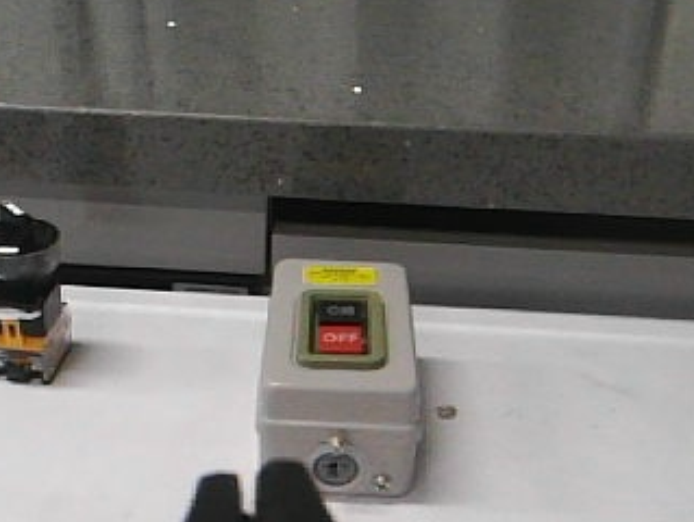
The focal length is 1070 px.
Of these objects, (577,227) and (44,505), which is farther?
(577,227)

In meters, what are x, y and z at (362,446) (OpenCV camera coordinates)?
(0.005, 0.067, 0.387)

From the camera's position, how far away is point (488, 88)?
547 millimetres

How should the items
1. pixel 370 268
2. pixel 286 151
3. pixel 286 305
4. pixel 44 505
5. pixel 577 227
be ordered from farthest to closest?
1. pixel 577 227
2. pixel 286 151
3. pixel 370 268
4. pixel 286 305
5. pixel 44 505

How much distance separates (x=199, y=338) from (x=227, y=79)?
0.136 meters

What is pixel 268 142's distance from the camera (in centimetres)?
49.1

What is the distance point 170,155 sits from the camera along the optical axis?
1.623 ft

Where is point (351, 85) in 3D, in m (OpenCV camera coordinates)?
(0.002, -0.088, 0.541)

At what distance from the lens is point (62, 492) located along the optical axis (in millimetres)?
393

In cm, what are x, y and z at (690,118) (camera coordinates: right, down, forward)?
(15.7, -6.5, 51.3)

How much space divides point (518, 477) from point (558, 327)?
0.405 feet

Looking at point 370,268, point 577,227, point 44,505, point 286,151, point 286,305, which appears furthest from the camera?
point 577,227

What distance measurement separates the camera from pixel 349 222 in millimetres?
534

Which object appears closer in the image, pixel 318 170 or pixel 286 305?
pixel 286 305

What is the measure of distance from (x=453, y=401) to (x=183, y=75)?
0.712ft

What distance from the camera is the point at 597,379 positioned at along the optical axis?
0.487 meters

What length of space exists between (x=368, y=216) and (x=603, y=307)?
0.124 m

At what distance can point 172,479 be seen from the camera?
0.404m

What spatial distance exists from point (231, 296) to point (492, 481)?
0.176m

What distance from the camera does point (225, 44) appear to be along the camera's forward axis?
23.57 inches

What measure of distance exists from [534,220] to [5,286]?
0.822ft

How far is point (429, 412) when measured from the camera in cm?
45.4

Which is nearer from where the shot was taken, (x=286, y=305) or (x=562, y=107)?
(x=286, y=305)
